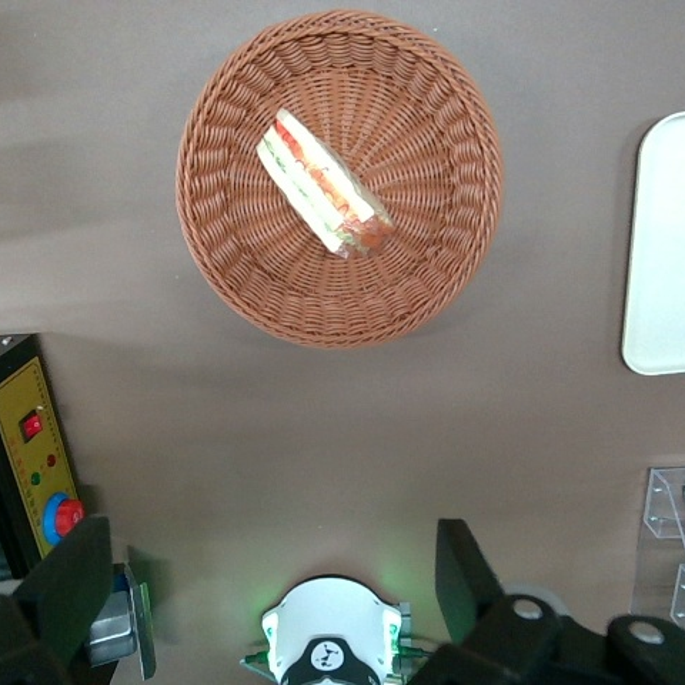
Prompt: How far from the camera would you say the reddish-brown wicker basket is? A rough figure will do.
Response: About 551 mm.

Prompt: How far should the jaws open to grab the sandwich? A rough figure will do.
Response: About 54 mm.

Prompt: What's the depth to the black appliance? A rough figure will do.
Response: About 572 mm.

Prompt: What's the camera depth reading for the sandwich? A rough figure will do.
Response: About 449 mm.

